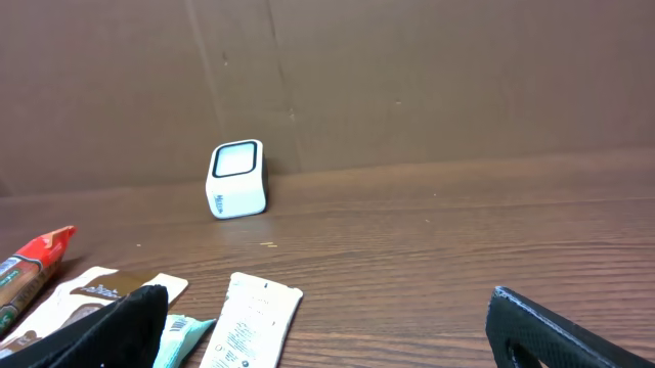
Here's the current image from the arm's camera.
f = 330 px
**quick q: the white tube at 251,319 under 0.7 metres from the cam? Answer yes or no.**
yes

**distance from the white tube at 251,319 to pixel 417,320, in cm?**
Just about 15.0 centimetres.

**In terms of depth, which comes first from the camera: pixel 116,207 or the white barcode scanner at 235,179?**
It's the white barcode scanner at 235,179.

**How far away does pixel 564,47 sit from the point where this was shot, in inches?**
It's 19.7 inches away.

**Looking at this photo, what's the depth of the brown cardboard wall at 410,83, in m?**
I'd say 0.557 metres.

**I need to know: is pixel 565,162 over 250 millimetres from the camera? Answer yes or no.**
yes

